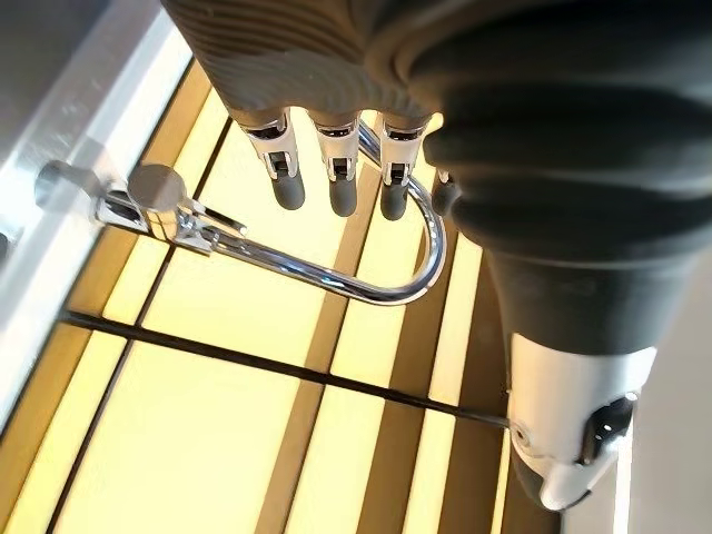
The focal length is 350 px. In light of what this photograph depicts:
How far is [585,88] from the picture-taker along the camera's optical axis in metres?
0.047

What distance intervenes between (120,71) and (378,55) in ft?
1.234

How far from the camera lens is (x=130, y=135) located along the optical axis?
1.148 feet

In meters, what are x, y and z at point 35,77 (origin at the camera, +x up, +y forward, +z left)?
(0.173, 0.284, 0.272)

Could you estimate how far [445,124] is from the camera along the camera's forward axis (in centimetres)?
6.4

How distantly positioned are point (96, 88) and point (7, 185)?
112 millimetres

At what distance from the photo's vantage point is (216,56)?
0.255ft

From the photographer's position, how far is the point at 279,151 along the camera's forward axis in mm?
145

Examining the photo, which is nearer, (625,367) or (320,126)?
(625,367)

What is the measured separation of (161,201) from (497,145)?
12.14 inches

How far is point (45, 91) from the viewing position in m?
0.285

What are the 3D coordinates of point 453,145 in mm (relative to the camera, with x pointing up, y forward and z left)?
(25, 62, -16)

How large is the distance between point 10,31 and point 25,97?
66 millimetres

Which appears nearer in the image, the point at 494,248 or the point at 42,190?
the point at 494,248

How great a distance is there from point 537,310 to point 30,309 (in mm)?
347

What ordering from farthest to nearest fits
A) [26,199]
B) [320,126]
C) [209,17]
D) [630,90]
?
1. [26,199]
2. [320,126]
3. [209,17]
4. [630,90]

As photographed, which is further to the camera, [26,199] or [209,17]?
[26,199]

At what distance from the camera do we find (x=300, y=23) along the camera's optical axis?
0.063 metres

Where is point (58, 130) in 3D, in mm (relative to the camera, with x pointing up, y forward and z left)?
(129, 286, 252)

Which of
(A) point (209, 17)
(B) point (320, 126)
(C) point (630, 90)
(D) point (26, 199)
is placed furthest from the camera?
(D) point (26, 199)

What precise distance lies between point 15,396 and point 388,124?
0.347 m

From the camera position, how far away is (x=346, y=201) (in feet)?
0.641

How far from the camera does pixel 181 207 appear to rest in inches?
12.24
